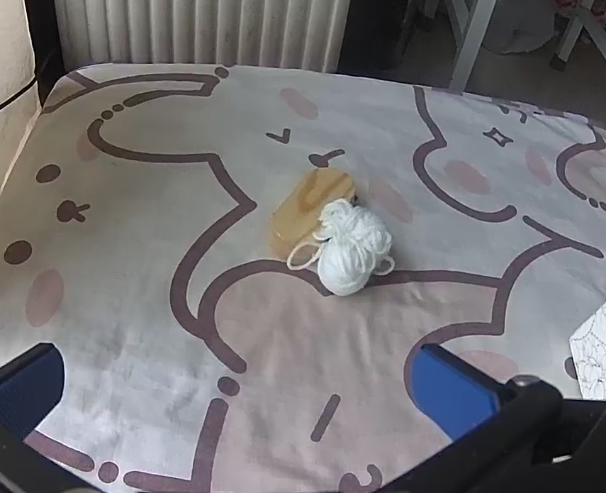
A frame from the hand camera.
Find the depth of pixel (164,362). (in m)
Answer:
That's 0.337 metres.
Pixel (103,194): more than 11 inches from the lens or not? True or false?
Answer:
True
